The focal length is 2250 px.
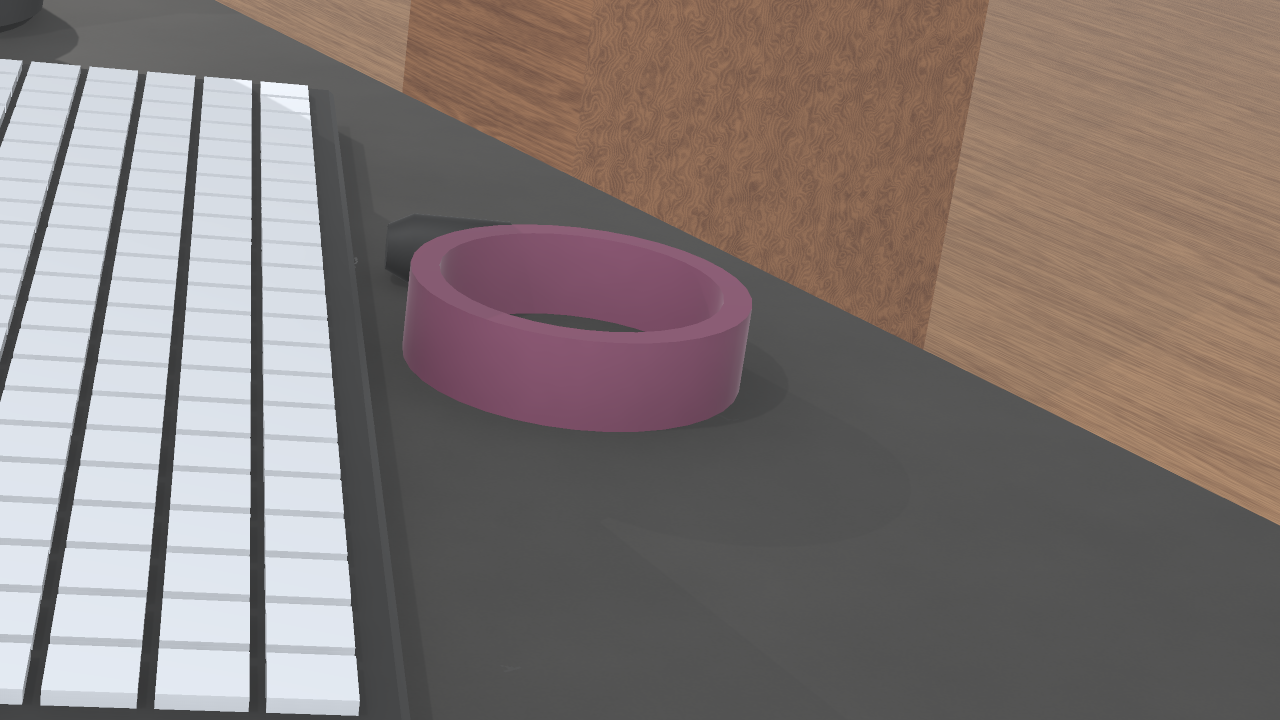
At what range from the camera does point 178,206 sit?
0.63 meters

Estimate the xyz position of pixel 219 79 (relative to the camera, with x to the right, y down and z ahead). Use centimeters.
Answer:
(-14.3, -9.5, 76.5)

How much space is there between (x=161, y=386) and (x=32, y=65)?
0.910 ft

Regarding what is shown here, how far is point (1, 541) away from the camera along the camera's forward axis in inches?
17.01

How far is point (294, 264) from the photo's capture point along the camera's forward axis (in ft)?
1.97

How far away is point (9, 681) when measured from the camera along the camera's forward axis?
1.257 ft

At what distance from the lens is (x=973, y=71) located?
2.15 m

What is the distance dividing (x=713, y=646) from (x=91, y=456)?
0.14 m

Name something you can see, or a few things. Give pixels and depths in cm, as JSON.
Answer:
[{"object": "keyboard", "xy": [184, 408], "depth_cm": 50.1}]

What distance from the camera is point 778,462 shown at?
561 millimetres

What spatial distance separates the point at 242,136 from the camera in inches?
27.75

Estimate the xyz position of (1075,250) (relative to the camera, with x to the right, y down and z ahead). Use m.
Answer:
(0.614, -0.154, 3.170)

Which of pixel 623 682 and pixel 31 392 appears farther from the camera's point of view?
pixel 31 392

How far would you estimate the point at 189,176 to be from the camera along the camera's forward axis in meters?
0.67

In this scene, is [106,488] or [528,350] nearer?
[106,488]

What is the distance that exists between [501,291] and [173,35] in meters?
0.31

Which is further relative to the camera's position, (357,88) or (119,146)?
(357,88)

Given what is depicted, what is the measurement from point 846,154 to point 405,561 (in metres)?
1.63
